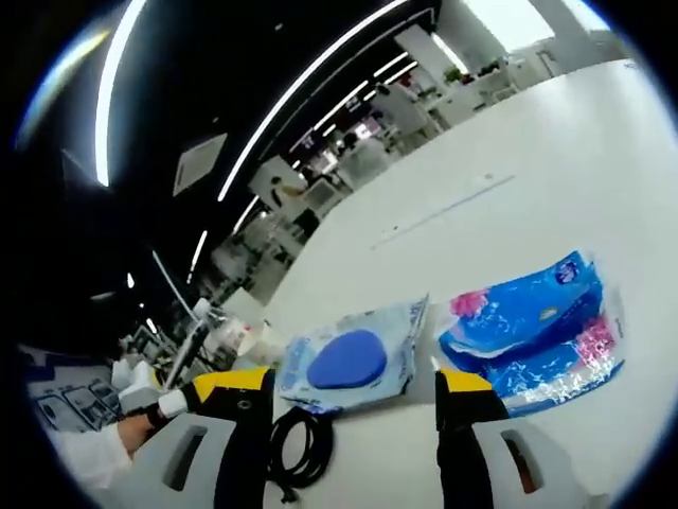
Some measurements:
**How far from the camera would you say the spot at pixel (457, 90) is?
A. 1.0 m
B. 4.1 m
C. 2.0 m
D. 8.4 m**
C

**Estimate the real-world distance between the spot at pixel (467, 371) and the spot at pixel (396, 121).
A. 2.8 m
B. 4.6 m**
A

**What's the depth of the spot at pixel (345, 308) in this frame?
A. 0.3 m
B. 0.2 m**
A

